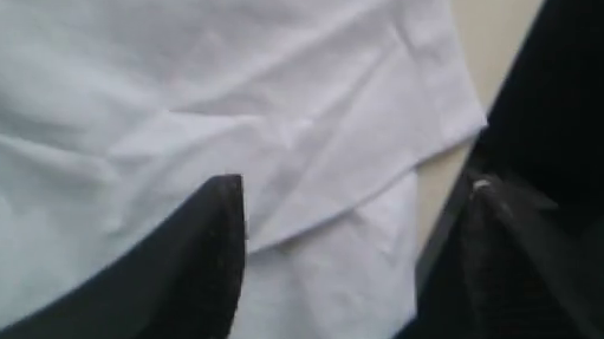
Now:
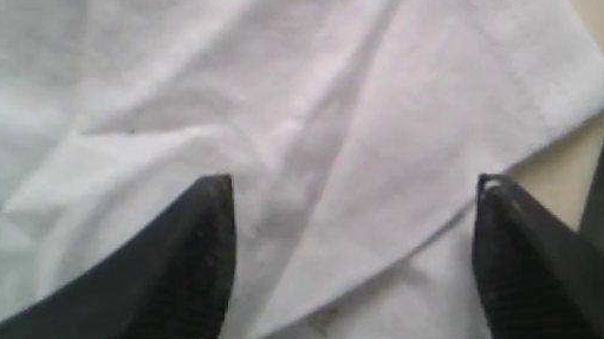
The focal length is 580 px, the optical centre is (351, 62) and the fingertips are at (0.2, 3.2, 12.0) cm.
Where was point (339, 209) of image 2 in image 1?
[321, 175]
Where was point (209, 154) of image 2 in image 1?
[251, 133]
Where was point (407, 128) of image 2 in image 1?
[371, 132]
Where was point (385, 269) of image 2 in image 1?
[340, 213]
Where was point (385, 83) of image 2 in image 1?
[365, 104]
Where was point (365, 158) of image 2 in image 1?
[344, 147]
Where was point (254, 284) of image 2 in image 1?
[259, 215]
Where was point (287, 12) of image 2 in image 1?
[320, 57]
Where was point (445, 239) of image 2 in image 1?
[378, 199]
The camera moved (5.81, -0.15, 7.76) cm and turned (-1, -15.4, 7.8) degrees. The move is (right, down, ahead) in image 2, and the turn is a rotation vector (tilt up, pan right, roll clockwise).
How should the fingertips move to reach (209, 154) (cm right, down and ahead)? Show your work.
Same point in image 1: (251, 133)
Lens distortion: small
Without the rotation = (251, 133) rotated by (1, 15.4, -7.8) degrees = (417, 124)
Disparity in x = 417 - 209 = 208 px
Pixels from centre = 417 - 351 = 66 px
Depth = (focal length · move right - pixels from centre · move ahead) / disparity = (580 · 5.81 - 66 · 7.76) / 208 = (3369.8 - 512.16) / 208 = 2857.64 / 208 = 13.7 cm
Right of the camera = (x - centre x) · depth / focal length = (209 - 351) · 13.7 / 580 = -3.4 cm
Down from the camera = (y - centre y) · depth / focal length = (154 - 62) · 13.7 / 580 = 2.2 cm
From the fingertips = (right, down, depth) - fingertips = (-3.4, 2.2, 13.7) - (0.2, 3.2, 12.0) = (-3.6, -1.0, 1.7) cm
Between the fingers? no
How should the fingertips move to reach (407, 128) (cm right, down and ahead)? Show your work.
Same point in image 1: (371, 132)
Lens distortion: small
Without the rotation = (371, 132) rotated by (1, 15.4, -7.8) degrees = (541, 110)
Disparity in x = 541 - 407 = 134 px
Pixels from centre = 541 - 351 = 190 px
Depth = (focal length · move right - pixels from centre · move ahead) / disparity = (580 · 5.81 - 190 · 7.76) / 134 = (3369.8 - 1474.4) / 134 = 1895.4 / 134 = 14.1 cm
Right of the camera = (x - centre x) · depth / focal length = (407 - 351) · 14.1 / 580 = 1.4 cm
Down from the camera = (y - centre y) · depth / focal length = (128 - 62) · 14.1 / 580 = 1.6 cm
From the fingertips = (right, down, depth) - fingertips = (1.4, 1.6, 14.1) - (0.2, 3.2, 12.0) = (1.2, -1.6, 2.1) cm
Between the fingers? no
